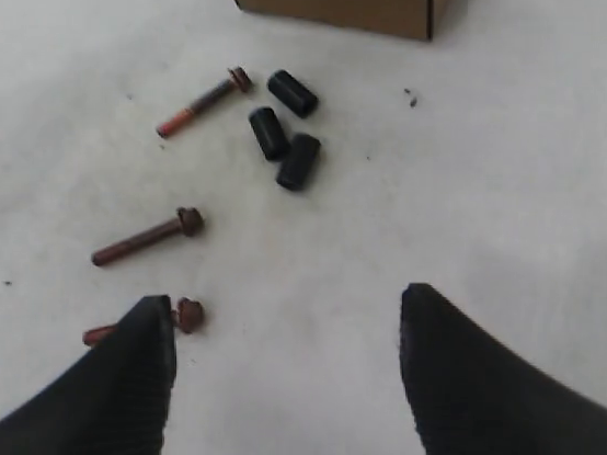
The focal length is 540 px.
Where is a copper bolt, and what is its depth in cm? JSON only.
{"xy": [239, 81], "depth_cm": 36.5}
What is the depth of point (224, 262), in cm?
32.1
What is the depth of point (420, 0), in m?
0.324
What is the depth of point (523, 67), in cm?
32.6
